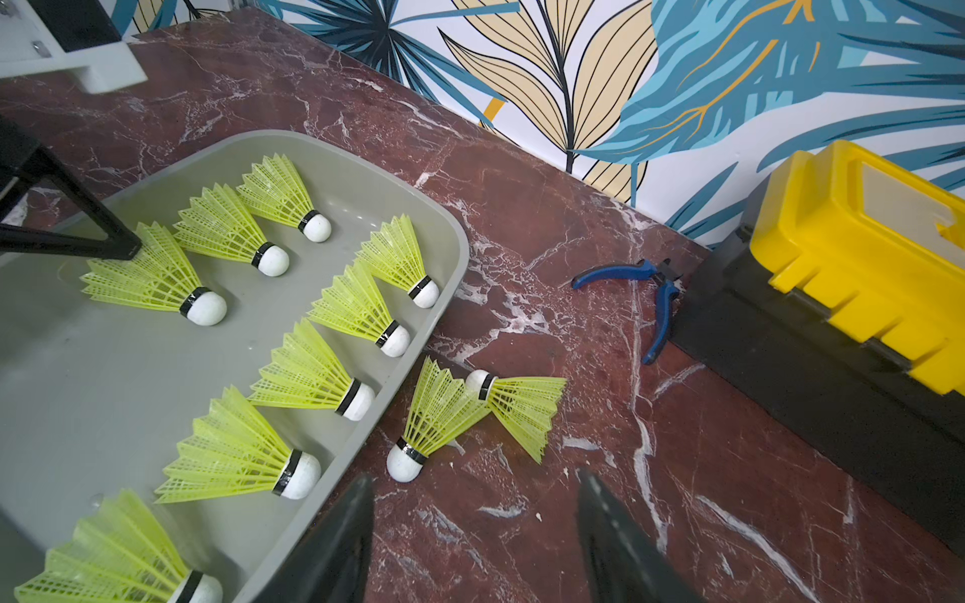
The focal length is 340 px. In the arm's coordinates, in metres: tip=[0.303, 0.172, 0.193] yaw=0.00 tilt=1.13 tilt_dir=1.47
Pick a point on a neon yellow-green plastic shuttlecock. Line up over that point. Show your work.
Neon yellow-green plastic shuttlecock: pixel (118, 562)
Where the gripper would land: (419, 542)
Error right in the image ≈ -0.152 m
Error up in the image ≈ -0.014 m
Image right, in the arm's axes = (cos(yaw), sin(yaw)) = (cos(0.00), sin(0.00)) = (1.000, 0.000)
Image up, in the arm's axes = (-sin(yaw), cos(yaw)) = (0.000, 1.000)
Move = error right × image right + error up × image up = -0.152 × (1.000, 0.000) + (-0.014) × (0.000, 1.000) = (-0.152, -0.014) m
New position = tip + move = (0.303, 0.172) + (-0.152, -0.014) = (0.151, 0.158) m
Distance to move = √((-0.152)² + (-0.014)²) = 0.153 m
Lined up to begin with (within 0.02 m)? 0.153 ≥ 0.02, so no
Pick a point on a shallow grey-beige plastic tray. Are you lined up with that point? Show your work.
Shallow grey-beige plastic tray: pixel (112, 375)
Where the gripper would land: (419, 542)
Error right in the image ≈ -0.235 m
Error up in the image ≈ 0.089 m
Image right, in the arm's axes = (cos(yaw), sin(yaw)) = (cos(0.00), sin(0.00)) = (1.000, 0.000)
Image up, in the arm's axes = (-sin(yaw), cos(yaw)) = (0.000, 1.000)
Move = error right × image right + error up × image up = -0.235 × (1.000, 0.000) + 0.089 × (0.000, 1.000) = (-0.235, 0.089) m
New position = tip + move = (0.303, 0.172) + (-0.235, 0.089) = (0.068, 0.261) m
Distance to move = √((-0.235)² + 0.089²) = 0.251 m
Lined up (within 0.02 m)? 0.251 ≥ 0.02, so no
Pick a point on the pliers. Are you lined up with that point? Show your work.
Pliers: pixel (641, 271)
Where the gripper would land: (419, 542)
Error right in the image ≈ 0.230 m
Error up in the image ≈ 0.251 m
Image right, in the arm's axes = (cos(yaw), sin(yaw)) = (cos(0.00), sin(0.00)) = (1.000, 0.000)
Image up, in the arm's axes = (-sin(yaw), cos(yaw)) = (0.000, 1.000)
Move = error right × image right + error up × image up = 0.230 × (1.000, 0.000) + 0.251 × (0.000, 1.000) = (0.230, 0.251) m
New position = tip + move = (0.303, 0.172) + (0.230, 0.251) = (0.533, 0.423) m
Distance to move = √(0.230² + 0.251²) = 0.340 m
Lined up (within 0.02 m)? 0.340 ≥ 0.02, so no
